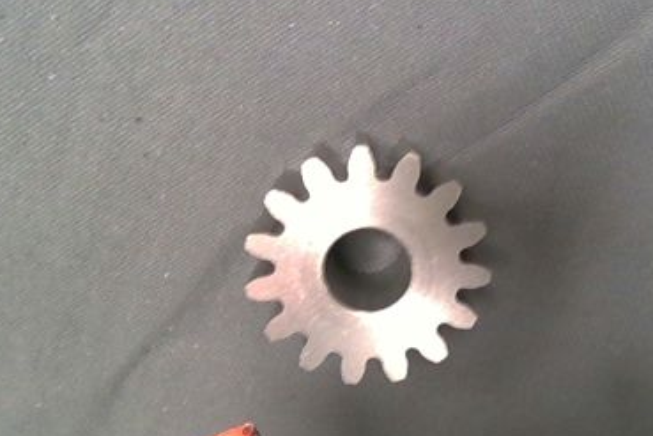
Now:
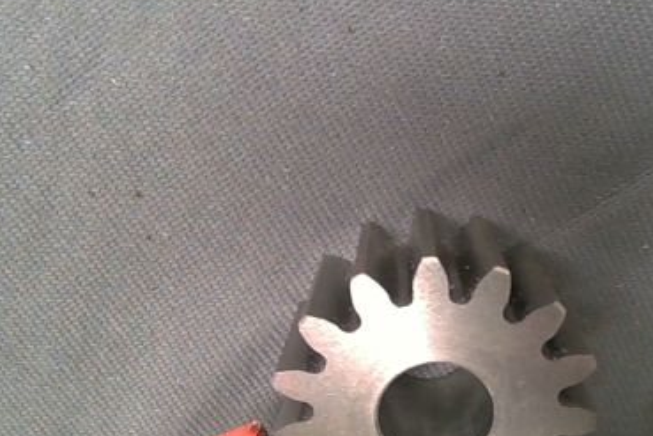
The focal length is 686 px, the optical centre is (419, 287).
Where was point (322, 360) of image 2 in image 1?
[282, 226]
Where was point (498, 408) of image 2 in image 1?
[414, 264]
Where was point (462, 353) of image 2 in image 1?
[387, 220]
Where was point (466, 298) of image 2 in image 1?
[387, 177]
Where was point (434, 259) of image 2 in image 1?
[364, 148]
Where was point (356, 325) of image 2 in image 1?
[307, 197]
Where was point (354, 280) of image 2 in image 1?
[305, 163]
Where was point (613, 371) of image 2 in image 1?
[515, 265]
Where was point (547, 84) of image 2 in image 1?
[454, 34]
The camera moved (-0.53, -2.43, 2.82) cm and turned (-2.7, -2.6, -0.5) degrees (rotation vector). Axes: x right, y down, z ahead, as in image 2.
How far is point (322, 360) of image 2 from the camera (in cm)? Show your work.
Match in image 1: (282, 226)
Lens distortion: small
Corrected for the turn = (282, 226) rotated by (2.7, 2.6, 0.5) degrees = (314, 193)
Disparity in y = 193 − 360 = -167 px
Pixels from centre = 193 − 287 = -94 px
Depth = (focal length × move down − pixels from centre × move ahead) / disparity = (686 × (-2.43) − (-94) × 2.82) / (-167) = (-1666.98 − (-265.08)) / (-167) = -1401.9 / (-167) = 8.4 cm
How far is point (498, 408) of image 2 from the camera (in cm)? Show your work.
Match in image 1: (414, 264)
Lens distortion: small
Corrected for the turn = (414, 264) rotated by (2.7, 2.6, 0.5) degrees = (446, 232)
Disparity in y = 232 − 408 = -176 px
Pixels from centre = 232 − 287 = -55 px
Depth = (focal length × move down − pixels from centre × move ahead) / disparity = (686 × (-2.43) − (-55) × 2.82) / (-176) = (-1666.98 − (-155.1)) / (-176) = -1511.88 / (-176) = 8.6 cm
